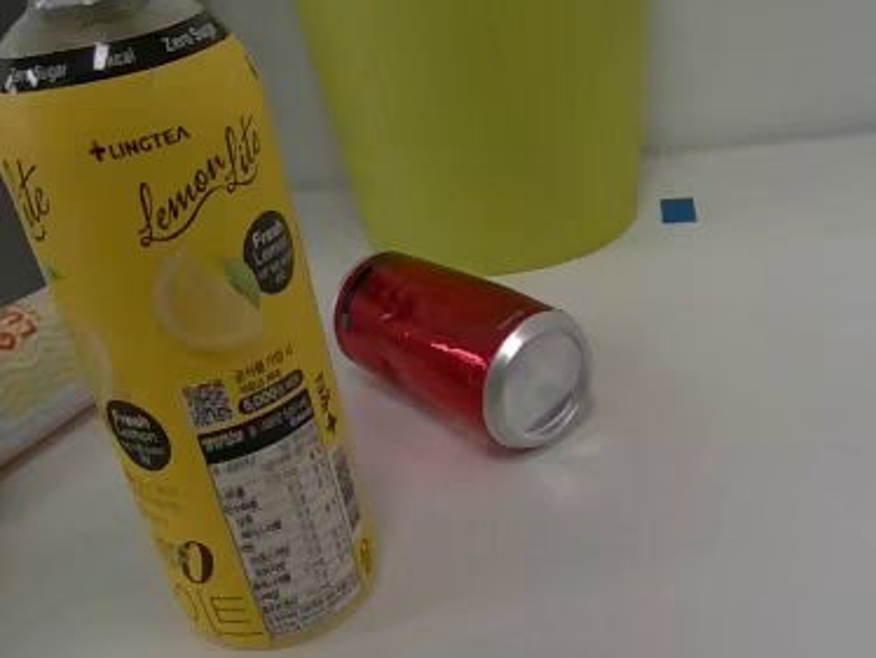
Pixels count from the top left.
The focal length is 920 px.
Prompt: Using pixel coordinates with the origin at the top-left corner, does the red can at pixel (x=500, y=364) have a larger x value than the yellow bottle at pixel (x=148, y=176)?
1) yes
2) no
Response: 1)

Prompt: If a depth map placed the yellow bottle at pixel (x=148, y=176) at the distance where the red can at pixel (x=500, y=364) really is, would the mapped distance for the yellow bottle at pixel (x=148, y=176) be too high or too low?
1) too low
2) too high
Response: 2)

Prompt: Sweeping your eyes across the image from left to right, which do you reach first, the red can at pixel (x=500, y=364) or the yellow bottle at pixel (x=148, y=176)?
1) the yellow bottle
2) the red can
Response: 1)

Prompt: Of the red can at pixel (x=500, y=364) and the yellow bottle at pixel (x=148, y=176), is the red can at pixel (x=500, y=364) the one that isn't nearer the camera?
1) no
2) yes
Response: 2)

